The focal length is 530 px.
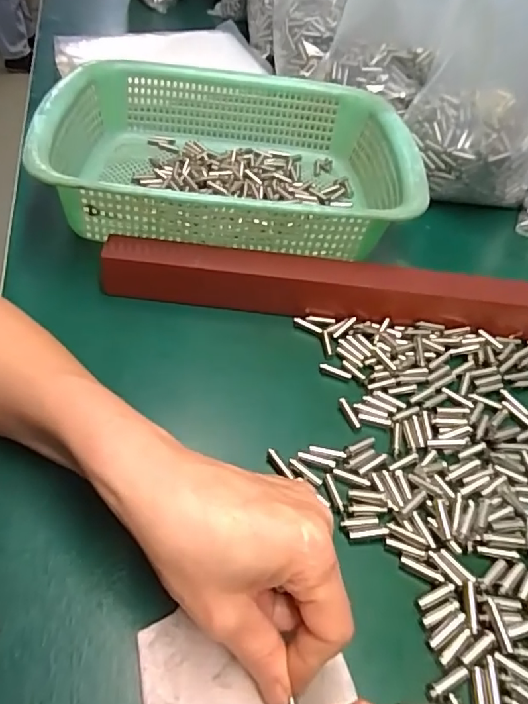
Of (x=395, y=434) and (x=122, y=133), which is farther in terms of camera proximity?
(x=122, y=133)

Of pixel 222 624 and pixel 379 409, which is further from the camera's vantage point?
pixel 379 409

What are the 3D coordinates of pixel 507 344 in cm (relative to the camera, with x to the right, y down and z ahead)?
(17.3, -1.0, 39.2)

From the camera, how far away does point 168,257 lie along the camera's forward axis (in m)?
0.36

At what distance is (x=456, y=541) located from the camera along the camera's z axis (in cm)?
29.9

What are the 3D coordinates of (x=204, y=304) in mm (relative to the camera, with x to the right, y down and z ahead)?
(-44, -38, 387)

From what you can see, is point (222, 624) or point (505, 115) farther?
point (505, 115)

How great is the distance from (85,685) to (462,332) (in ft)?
0.99

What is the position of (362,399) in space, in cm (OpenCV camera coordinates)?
(6.2, 2.6, 34.9)

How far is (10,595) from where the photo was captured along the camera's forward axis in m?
0.26

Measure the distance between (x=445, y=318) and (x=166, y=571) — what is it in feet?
0.87

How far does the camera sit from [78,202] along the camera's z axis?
0.36 meters

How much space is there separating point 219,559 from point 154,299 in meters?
0.21

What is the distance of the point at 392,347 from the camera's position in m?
0.38

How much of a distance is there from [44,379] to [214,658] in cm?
14.5

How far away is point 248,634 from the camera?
0.767 ft

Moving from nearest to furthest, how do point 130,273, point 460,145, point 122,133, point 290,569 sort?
point 290,569, point 130,273, point 460,145, point 122,133

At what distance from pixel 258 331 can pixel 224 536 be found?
186 mm

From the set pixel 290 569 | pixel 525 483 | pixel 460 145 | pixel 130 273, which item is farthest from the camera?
pixel 460 145

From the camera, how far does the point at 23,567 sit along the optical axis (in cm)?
26.9

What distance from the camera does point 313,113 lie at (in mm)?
497

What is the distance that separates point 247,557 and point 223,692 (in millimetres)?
71

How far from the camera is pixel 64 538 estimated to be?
0.914 ft
